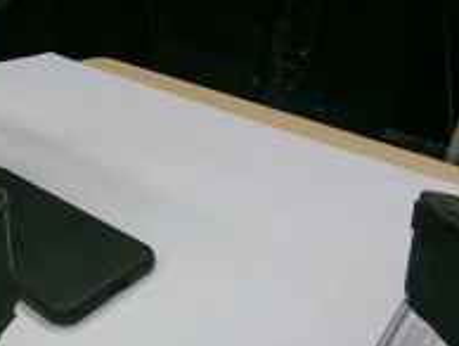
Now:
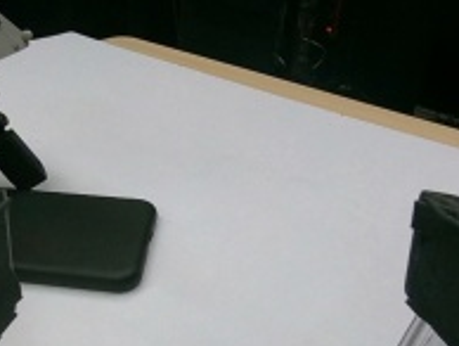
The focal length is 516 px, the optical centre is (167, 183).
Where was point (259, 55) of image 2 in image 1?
[234, 77]
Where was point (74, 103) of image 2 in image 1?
[53, 124]
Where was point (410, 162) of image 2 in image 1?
[379, 188]
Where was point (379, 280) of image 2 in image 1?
[349, 303]
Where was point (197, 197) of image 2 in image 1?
[174, 220]
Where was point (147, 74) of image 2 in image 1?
[126, 97]
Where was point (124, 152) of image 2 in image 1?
[102, 175]
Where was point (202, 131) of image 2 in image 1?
[179, 154]
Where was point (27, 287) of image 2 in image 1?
hidden
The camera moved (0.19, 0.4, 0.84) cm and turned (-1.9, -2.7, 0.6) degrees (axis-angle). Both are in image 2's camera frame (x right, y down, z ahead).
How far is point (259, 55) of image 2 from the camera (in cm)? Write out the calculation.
Same point in image 1: (234, 77)
Lens distortion: small
Corrected for the turn = (234, 77) rotated by (1.9, 2.7, -0.6) degrees = (258, 57)
Parallax in y = 57 - 55 = 2 px, too small to triangulate
Depth by eye ~ 171.3 cm
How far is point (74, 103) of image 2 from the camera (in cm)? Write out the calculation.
Same point in image 1: (53, 124)
Lens distortion: small
Corrected for the turn = (53, 124) rotated by (1.9, 2.7, -0.6) degrees = (77, 108)
Parallax in y = 108 - 103 = 5 px, too small to triangulate
Depth by eye ~ 48.3 cm
